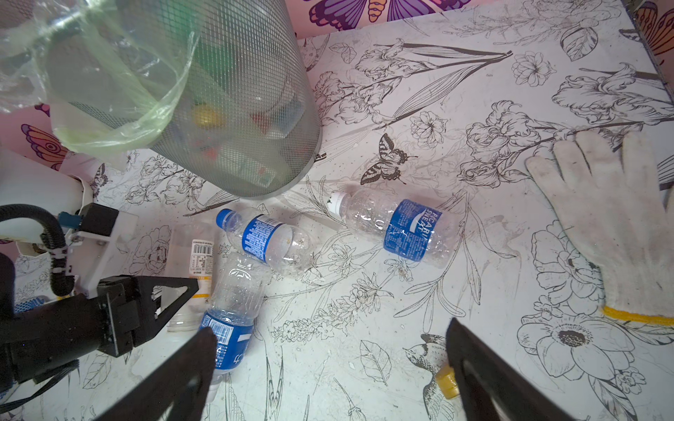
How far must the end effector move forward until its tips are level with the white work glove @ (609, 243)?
Around 15.9cm.
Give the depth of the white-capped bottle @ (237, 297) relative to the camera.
Around 30.9cm.
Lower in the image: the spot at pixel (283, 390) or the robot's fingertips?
The spot at pixel (283, 390).
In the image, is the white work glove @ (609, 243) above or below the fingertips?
Above.
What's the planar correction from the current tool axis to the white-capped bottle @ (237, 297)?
Left 12.4cm; down 14.9cm.
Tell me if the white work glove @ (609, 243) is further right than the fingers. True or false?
True.
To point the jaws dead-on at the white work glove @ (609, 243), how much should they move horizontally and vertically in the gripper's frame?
Right 30.9cm; down 6.5cm.
